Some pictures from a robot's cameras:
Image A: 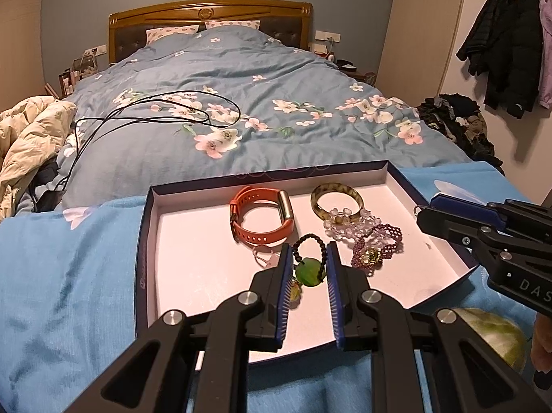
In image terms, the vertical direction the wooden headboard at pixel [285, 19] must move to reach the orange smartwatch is down.
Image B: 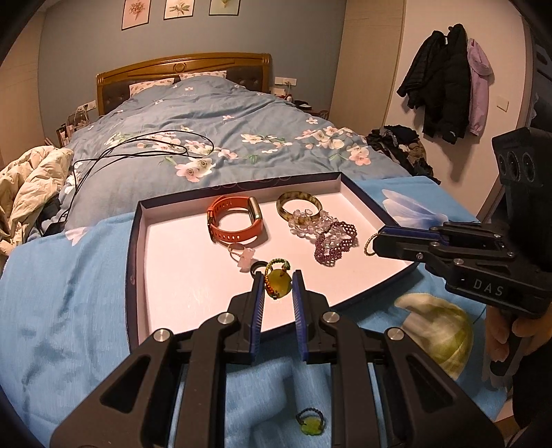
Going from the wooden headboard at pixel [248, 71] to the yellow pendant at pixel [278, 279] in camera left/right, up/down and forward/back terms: 290 mm to the right, 1548 mm down and 1584 mm back.
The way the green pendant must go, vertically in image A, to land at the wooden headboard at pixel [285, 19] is up.
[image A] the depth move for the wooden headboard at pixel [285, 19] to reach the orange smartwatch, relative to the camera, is closer
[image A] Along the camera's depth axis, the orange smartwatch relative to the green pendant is farther.
